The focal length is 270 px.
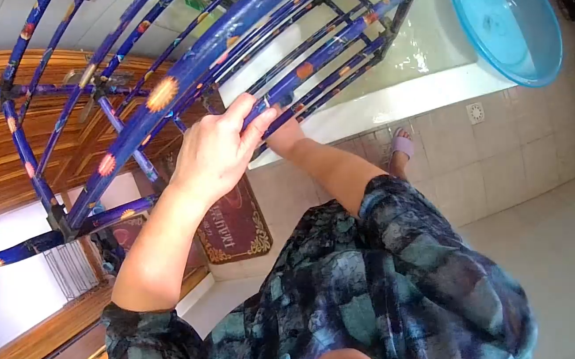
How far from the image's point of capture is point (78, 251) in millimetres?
1924

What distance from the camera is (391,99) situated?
1.883 ft

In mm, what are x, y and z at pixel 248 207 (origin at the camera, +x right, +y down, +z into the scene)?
(-226, 161, 1557)

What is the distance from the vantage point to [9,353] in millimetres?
908

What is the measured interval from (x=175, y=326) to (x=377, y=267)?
9.56 inches

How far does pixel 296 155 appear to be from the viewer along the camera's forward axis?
51.3 centimetres

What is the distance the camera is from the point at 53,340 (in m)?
1.175

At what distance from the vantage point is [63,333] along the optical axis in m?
1.263

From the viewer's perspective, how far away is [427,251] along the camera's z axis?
214 millimetres

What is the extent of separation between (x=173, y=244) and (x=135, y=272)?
0.062 metres

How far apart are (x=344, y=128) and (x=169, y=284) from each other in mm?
473

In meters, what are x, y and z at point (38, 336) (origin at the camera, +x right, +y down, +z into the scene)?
(-1.872, 1.224, 1.160)

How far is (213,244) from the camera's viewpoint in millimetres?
1630

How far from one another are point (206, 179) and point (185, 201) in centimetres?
3.1

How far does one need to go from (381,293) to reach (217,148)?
199mm

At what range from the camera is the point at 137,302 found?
0.870 feet

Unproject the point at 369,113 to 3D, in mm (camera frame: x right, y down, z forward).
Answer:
(188, -148, 584)
